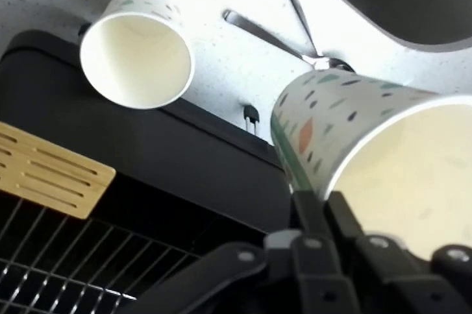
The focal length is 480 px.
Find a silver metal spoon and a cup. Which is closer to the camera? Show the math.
Silver metal spoon: at (274, 40), depth ≈ 48.5 cm
Cup: at (136, 48), depth ≈ 42.2 cm
Depths: 42.2 < 48.5
Closer: cup
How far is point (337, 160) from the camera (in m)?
0.160
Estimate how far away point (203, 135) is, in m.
0.444
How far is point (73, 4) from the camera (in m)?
0.455
